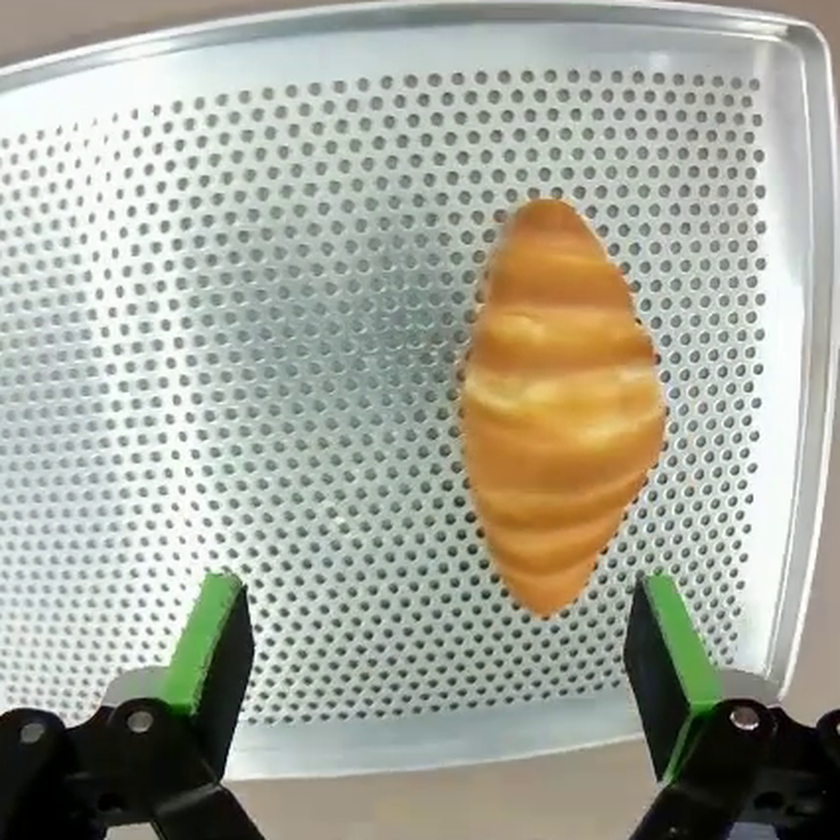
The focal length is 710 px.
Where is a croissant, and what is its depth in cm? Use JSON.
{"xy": [560, 403], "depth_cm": 21.4}
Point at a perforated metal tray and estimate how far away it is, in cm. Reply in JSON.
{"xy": [105, 304], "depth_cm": 24.0}
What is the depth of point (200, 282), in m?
0.242
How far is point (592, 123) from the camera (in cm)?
23.6
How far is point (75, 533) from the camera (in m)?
0.261
